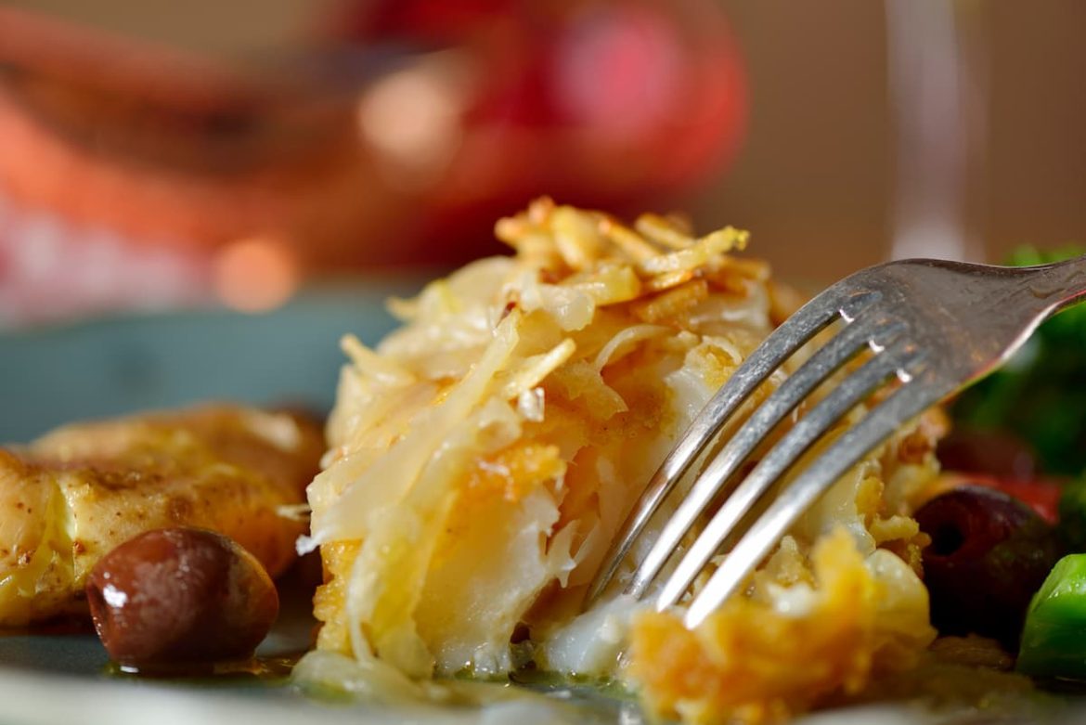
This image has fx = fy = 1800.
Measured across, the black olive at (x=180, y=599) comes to 15mm.
